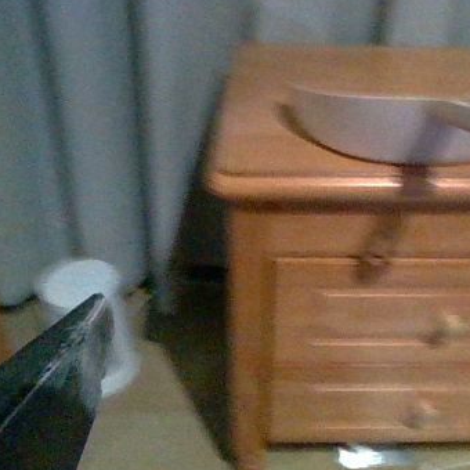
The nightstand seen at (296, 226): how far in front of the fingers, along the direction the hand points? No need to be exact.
13 inches

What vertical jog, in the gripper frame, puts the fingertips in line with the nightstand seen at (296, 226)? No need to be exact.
8 inches down

